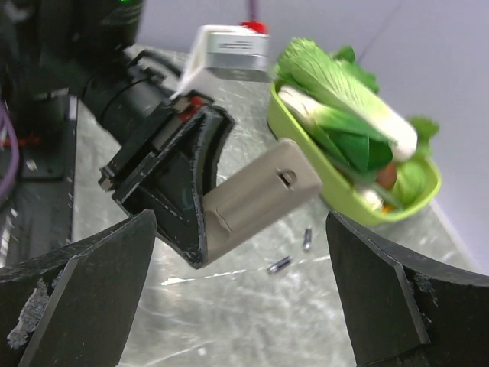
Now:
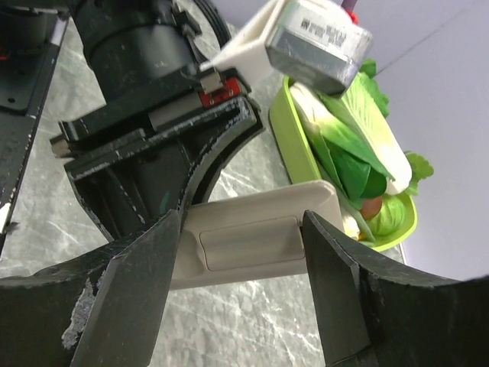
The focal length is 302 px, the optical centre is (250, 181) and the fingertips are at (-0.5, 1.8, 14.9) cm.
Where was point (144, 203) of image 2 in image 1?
[171, 202]
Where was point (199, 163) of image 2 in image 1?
[194, 159]
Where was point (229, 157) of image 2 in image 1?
[218, 151]
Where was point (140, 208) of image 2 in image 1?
[170, 206]
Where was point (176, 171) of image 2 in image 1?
[184, 171]
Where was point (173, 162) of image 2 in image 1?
[179, 166]
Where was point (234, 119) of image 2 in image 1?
[203, 121]
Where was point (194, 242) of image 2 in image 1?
[215, 217]
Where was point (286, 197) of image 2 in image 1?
[262, 161]
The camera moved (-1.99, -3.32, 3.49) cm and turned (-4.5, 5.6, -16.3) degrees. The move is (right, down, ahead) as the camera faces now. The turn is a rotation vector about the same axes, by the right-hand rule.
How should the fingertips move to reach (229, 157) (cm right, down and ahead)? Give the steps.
In image 1: (218, 151)
Lens distortion: small
With the camera's turn undone = (218, 151) rotated by (4.5, -5.6, 16.3) degrees = (201, 114)
Disparity in y = 114 − 157 = -43 px
Pixels from centre = 114 − 181 = -67 px
Depth = (focal length × move down − pixels from centre × move ahead) / disparity = (302 × (-3.32) − (-67) × 3.49) / (-43) = (-1002.64 − (-233.83)) / (-43) = -768.81 / (-43) = 17.9 cm
Right of the camera = (x − centre x) × depth / focal length = (229 − 250) × 17.9 / 302 = -1.2 cm
Down from the camera = (y − centre y) × depth / focal length = (157 − 181) × 17.9 / 302 = -1.4 cm
Offset = (right, down, depth) − fingertips = (-1.2, -1.4, 17.9) − (-0.5, 1.8, 14.9) = (-0.7, -3.2, 3.0) cm
Would closing now pinch that exact spot? no
